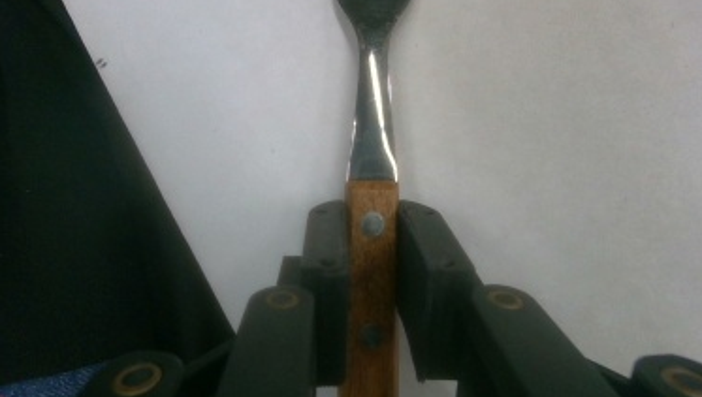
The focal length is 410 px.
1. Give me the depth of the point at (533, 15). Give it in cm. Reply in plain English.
About 11.6 cm.
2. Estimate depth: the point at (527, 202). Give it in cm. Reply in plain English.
11.4 cm from the camera.
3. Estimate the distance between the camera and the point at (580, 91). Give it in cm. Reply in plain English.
11.5 cm, roughly.
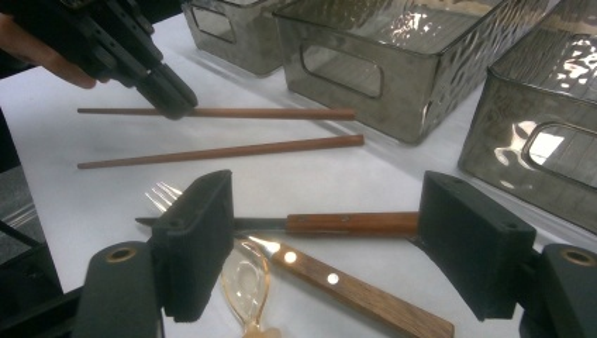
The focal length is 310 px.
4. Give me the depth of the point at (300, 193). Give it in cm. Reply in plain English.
About 22.3 cm.
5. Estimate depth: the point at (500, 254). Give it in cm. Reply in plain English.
6.8 cm from the camera.
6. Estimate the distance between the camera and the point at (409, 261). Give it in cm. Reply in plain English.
17.8 cm, roughly.
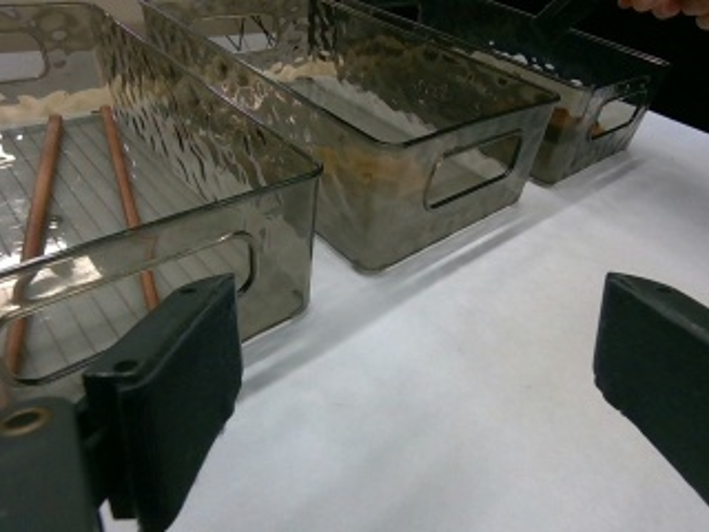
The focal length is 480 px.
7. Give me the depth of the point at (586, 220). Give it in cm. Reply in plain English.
About 32.6 cm.
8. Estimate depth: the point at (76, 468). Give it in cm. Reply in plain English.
5.2 cm from the camera.
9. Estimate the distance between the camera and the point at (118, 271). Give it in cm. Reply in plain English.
14.9 cm, roughly.
